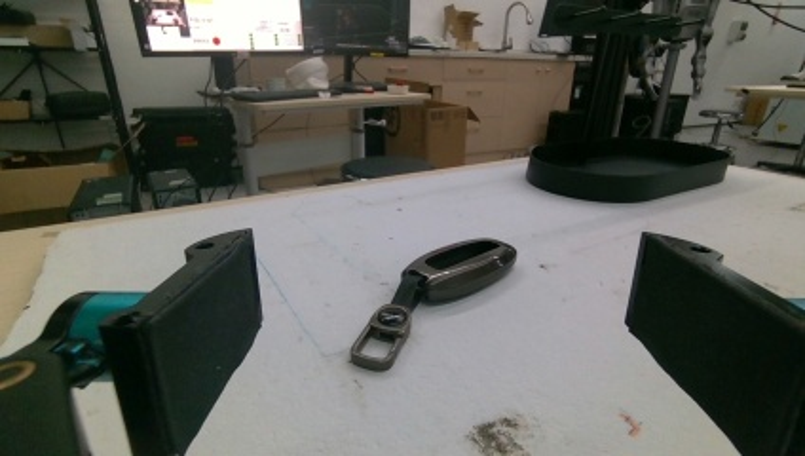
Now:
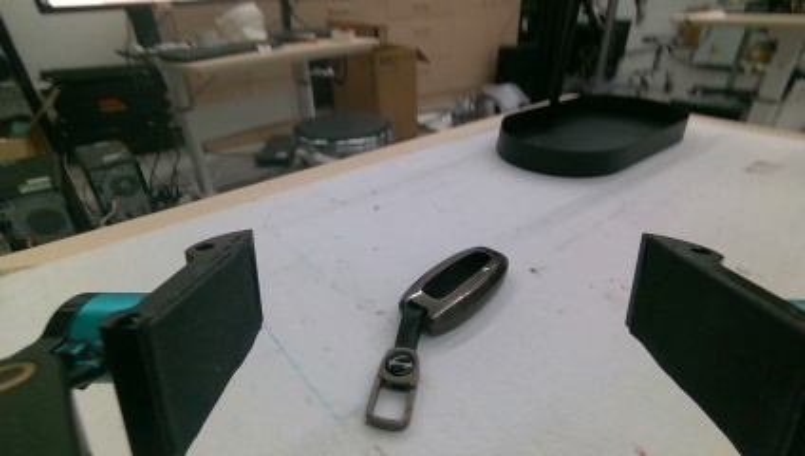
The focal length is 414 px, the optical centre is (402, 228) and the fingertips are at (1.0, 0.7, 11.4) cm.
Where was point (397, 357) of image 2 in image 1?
[389, 311]
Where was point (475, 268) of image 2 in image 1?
[479, 252]
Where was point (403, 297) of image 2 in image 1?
[406, 268]
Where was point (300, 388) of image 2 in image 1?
[295, 330]
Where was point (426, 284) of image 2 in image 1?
[429, 258]
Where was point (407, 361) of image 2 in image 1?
[398, 314]
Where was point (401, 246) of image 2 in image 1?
[415, 237]
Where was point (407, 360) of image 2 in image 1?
[398, 313]
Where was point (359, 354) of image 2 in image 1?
[357, 311]
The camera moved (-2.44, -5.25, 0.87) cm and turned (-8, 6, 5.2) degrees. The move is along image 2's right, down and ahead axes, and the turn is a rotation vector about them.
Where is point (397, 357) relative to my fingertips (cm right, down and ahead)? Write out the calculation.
In image 1: (389, 311)
Lens distortion: small
Corrected for the turn = (389, 311) rotated by (8, -6, -5.2) degrees = (351, 255)
Parallax in y = 255 - 357 = -102 px
Pixels from centre = 255 - 228 = 27 px
Depth = (focal length · move down - pixels from centre · move ahead) / parallax = (414 · (-5.25) - 27 · 0.87) / (-102) = (-2173.5 - 23.49) / (-102) = -2196.99 / (-102) = 21.5 cm
Right of the camera = (x - centre x) · depth / focal length = (397 - 402) · 21.5 / 414 = -0.3 cm
Down from the camera = (y - centre y) · depth / focal length = (357 - 228) · 21.5 / 414 = 6.7 cm
Offset = (right, down, depth) - fingertips = (-0.3, 6.7, 21.5) - (1.0, 0.7, 11.4) = (-1.3, 6.0, 10.1) cm
Would closing now pinch that exact spot? no
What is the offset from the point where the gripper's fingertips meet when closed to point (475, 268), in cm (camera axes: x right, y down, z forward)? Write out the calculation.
In image 1: (479, 252)
Lens distortion: small
Corrected for the turn = (479, 252) rotated by (8, -6, -5.2) degrees = (434, 189)
Parallax in y = 189 - 268 = -79 px
Pixels from centre = 189 - 228 = -39 px
Depth = (focal length · move down - pixels from centre · move ahead) / parallax = (414 · (-5.25) - (-39) · 0.87) / (-79) = (-2173.5 - (-33.93)) / (-79) = -2139.57 / (-79) = 27.1 cm
Right of the camera = (x - centre x) · depth / focal length = (475 - 402) · 27.1 / 414 = 4.8 cm
Down from the camera = (y - centre y) · depth / focal length = (268 - 228) · 27.1 / 414 = 2.6 cm
Offset = (right, down, depth) - fingertips = (4.8, 2.6, 27.1) - (1.0, 0.7, 11.4) = (3.8, 1.9, 15.7) cm
Would closing now pinch that exact spot? no
